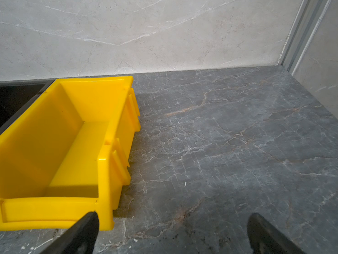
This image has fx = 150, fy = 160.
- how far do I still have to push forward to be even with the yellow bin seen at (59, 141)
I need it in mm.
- 125 millimetres
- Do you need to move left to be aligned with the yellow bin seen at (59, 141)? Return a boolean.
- True
